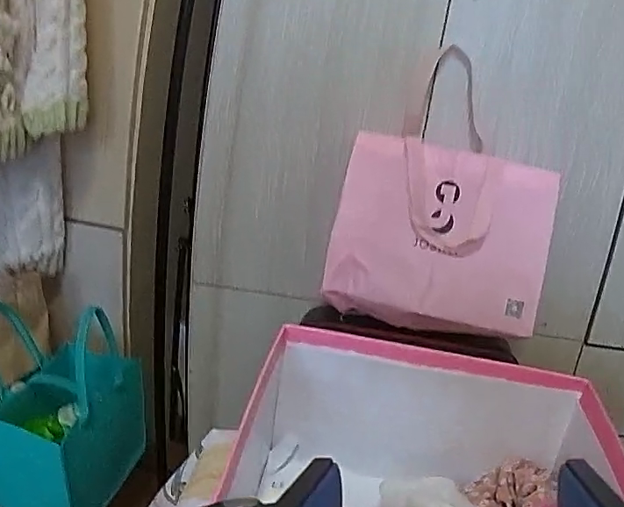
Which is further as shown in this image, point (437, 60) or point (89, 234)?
point (89, 234)

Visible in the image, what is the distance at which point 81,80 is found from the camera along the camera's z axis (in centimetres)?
105.9

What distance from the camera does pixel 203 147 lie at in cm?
106.5

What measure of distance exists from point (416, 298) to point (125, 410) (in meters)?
0.56

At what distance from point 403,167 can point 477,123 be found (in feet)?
0.50

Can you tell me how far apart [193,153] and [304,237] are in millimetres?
257

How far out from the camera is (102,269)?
1290 millimetres

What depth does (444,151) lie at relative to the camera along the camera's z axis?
958mm

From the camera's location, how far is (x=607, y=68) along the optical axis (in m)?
0.94

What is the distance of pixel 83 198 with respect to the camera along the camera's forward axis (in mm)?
1246

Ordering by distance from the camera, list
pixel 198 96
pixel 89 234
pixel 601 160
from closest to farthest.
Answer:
pixel 601 160 → pixel 198 96 → pixel 89 234

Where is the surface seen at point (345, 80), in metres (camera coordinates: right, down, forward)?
(0.046, -0.272, 1.006)

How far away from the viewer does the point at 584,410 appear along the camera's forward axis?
0.39 meters

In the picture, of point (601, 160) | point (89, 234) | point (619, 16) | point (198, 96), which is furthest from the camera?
point (89, 234)

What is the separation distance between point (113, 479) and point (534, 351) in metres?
0.78

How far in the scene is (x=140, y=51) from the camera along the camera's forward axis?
1142 millimetres

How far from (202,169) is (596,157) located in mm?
646

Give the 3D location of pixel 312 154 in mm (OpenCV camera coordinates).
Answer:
(-1, -158, 1047)

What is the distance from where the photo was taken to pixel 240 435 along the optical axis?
0.30 metres

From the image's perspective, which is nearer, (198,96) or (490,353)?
(490,353)

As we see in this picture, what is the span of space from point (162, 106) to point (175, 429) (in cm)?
64.6

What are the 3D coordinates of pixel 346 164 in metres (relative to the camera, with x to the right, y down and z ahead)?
(0.052, -0.143, 1.045)

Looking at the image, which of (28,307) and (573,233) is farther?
(28,307)
